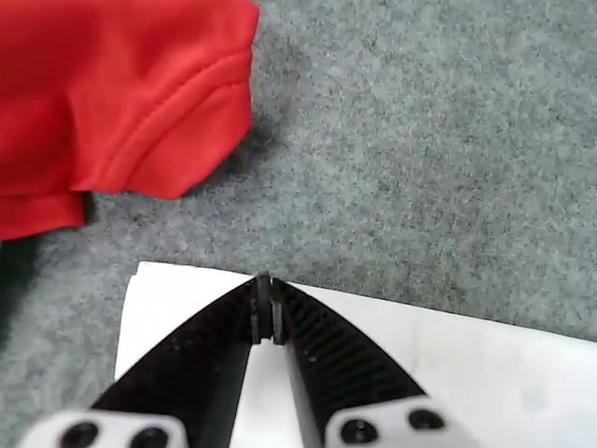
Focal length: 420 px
(1) Can you tell how far the spot at (319, 404) is from the camera?
Solution: approx. 8.1 centimetres
(2) the spot at (410, 192) further than 8 centimetres from cam
Solution: yes
(3) Which would the camera see as farther away: the spot at (187, 24) or the spot at (471, 104)?
Solution: the spot at (471, 104)
(4) Depth to the spot at (290, 193), please.
Solution: approx. 15.3 centimetres
(5) Tell me the distance between the spot at (187, 24) and the spot at (319, 404).
Solution: approx. 9.3 centimetres
(6) So how far away from us is the spot at (391, 174) in this picture?
Solution: approx. 15.8 centimetres
(7) How far into the scene is the spot at (203, 76), counting from the camera?
Solution: approx. 11.2 centimetres
